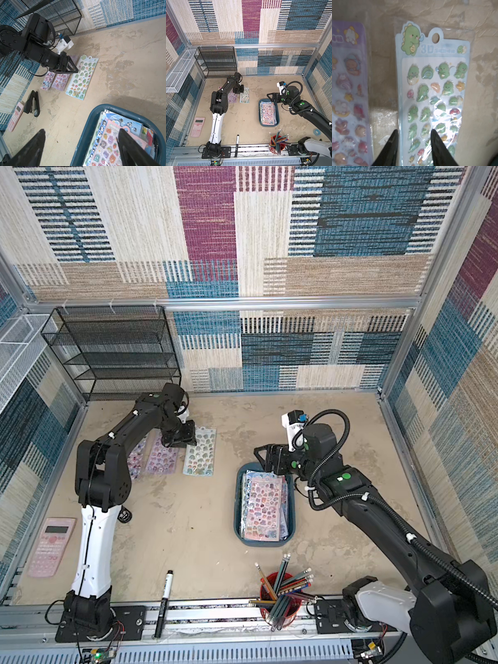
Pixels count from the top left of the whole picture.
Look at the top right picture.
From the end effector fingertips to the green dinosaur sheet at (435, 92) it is 5.0 centimetres.
